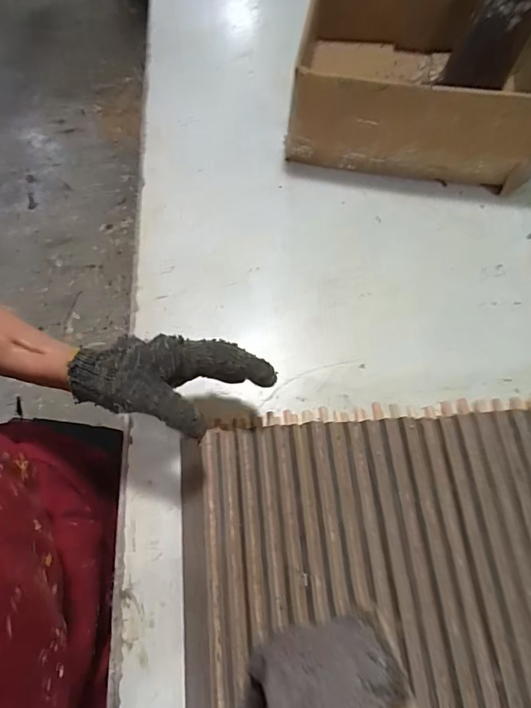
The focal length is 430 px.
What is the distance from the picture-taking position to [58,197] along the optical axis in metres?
1.598

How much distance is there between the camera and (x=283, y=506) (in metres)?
0.400

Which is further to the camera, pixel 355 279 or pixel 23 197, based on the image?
pixel 23 197

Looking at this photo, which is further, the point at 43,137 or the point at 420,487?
the point at 43,137

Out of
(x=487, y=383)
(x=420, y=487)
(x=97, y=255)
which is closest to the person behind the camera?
(x=420, y=487)

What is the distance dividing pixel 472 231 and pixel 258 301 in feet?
0.959

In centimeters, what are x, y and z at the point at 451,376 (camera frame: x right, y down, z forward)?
(20.4, 2.6, 51.3)

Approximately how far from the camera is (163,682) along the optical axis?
374 millimetres

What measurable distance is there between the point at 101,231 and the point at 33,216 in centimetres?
27.7

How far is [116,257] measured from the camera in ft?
5.075

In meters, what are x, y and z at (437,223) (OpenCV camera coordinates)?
(0.215, -0.168, 0.592)

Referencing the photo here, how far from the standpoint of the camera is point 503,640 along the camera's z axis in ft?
1.229

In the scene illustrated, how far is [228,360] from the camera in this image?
358mm

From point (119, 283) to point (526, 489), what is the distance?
1395mm

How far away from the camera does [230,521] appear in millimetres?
394

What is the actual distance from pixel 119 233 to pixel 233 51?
1.006m

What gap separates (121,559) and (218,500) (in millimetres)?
126

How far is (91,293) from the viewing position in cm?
147.5

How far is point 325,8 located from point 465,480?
640 mm

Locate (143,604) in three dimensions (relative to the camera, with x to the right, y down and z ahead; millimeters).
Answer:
(-120, 241, 398)

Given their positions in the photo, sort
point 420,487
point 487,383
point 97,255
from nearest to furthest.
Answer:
1. point 420,487
2. point 487,383
3. point 97,255

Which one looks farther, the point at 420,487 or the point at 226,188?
the point at 226,188

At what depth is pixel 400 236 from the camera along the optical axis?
578 mm
